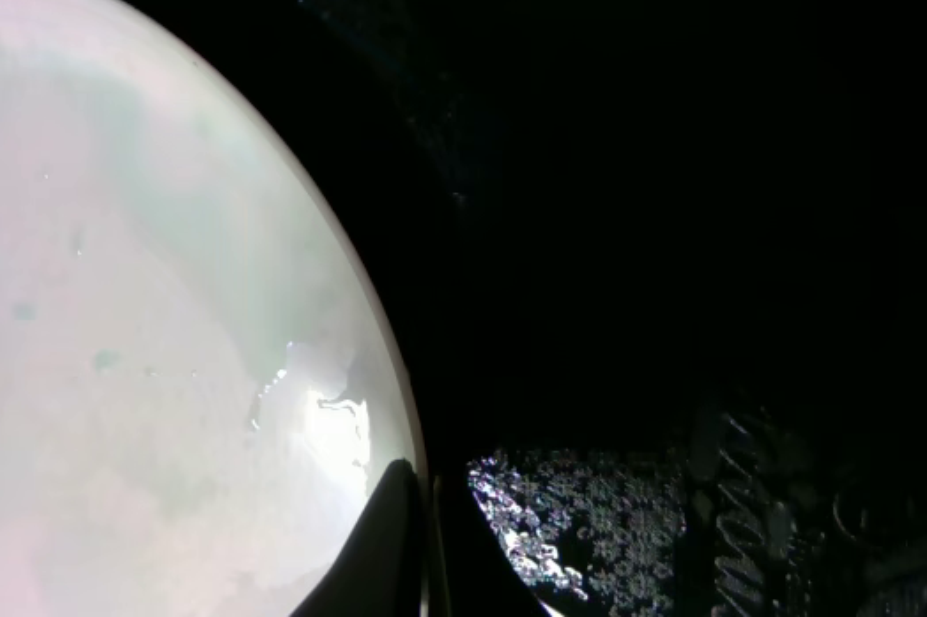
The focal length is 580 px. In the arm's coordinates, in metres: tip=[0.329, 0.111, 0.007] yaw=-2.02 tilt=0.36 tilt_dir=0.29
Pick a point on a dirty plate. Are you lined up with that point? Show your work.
Dirty plate: pixel (119, 299)
Going straight down, the gripper lands at: (435, 458)
Error right in the picture ≈ -0.067 m
Error up in the picture ≈ 0.029 m
Picture right, in the arm's axes = (cos(yaw), sin(yaw)) = (cos(-2.02), sin(-2.02)) = (-0.434, -0.901)
Picture up, in the arm's axes = (-sin(yaw), cos(yaw)) = (0.901, -0.434)
Move = error right × picture right + error up × picture up = -0.067 × (-0.434, -0.901) + 0.029 × (0.901, -0.434) = (0.055, 0.048) m
Goal = tip + move = (0.329, 0.111) + (0.055, 0.048) = (0.384, 0.159) m
Distance to move = √(0.055² + 0.048²) = 0.073 m
Lined up (within 0.02 m)? 0.073 ≥ 0.02, so no
